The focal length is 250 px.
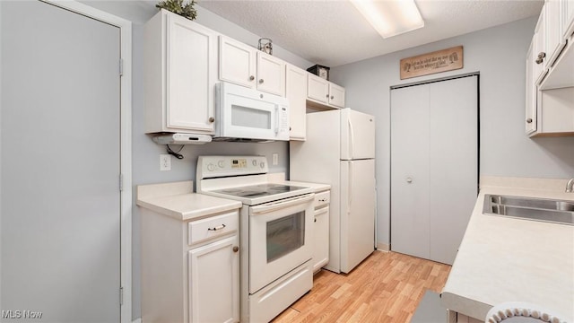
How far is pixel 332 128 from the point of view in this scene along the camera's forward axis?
2615 millimetres

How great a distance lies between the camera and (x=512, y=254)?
85 cm

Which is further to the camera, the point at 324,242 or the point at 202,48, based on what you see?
the point at 324,242

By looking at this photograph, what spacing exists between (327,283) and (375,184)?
136cm

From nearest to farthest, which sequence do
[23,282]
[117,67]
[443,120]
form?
[23,282] < [117,67] < [443,120]

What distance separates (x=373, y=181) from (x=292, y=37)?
1.86 m

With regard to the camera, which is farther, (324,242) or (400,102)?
(400,102)

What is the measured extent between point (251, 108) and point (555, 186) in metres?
2.70

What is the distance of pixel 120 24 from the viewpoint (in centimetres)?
169

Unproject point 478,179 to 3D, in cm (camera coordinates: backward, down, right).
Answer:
(-257, 19, 194)

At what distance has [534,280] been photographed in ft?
2.23

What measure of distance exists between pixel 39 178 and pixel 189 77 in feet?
3.39

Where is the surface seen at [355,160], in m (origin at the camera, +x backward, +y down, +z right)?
(-2.67, -0.01, 0.72)

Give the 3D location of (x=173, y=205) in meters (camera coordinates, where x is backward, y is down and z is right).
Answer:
(-1.58, 0.27, -0.71)

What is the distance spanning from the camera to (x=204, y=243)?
59.0 inches

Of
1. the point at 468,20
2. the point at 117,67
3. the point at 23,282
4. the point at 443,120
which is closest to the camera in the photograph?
the point at 23,282

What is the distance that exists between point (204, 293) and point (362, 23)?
256cm

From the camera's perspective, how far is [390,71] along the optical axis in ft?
10.1

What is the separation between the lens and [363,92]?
329cm

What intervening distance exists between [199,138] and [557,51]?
6.52 feet

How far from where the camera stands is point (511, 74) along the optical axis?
7.86ft

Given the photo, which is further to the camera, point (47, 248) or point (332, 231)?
point (332, 231)

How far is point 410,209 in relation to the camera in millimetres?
2986
